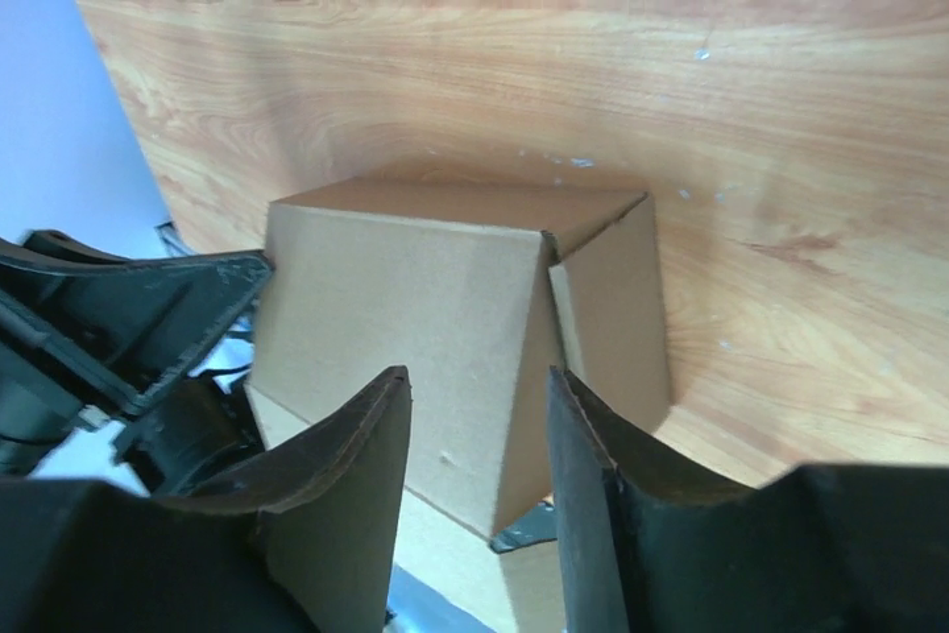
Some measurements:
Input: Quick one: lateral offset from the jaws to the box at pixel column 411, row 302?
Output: 1.6 centimetres left
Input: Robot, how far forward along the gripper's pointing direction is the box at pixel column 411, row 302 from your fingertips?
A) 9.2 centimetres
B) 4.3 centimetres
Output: B
